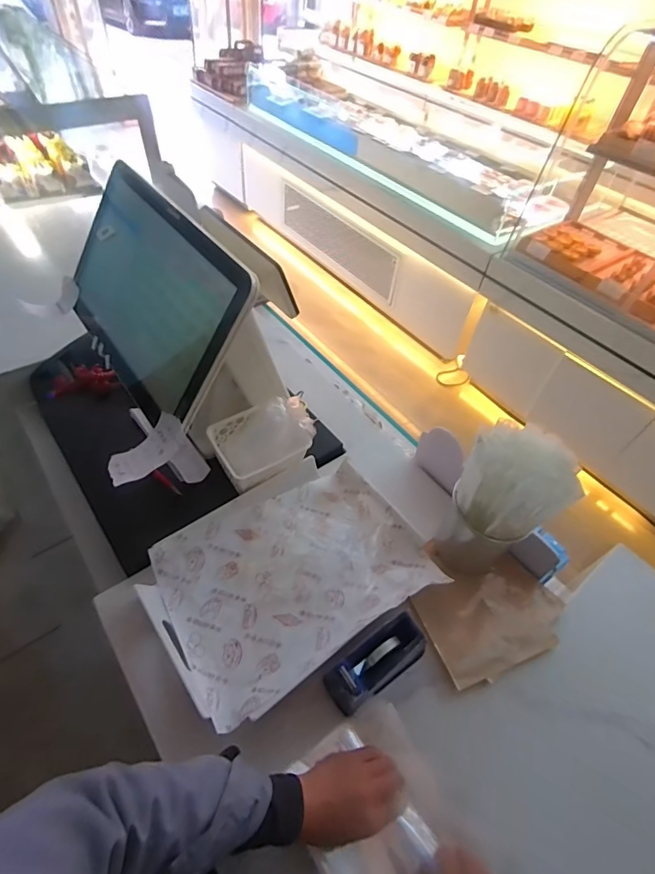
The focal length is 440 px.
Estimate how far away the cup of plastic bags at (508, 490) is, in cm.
63.7
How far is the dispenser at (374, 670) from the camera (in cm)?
57.7
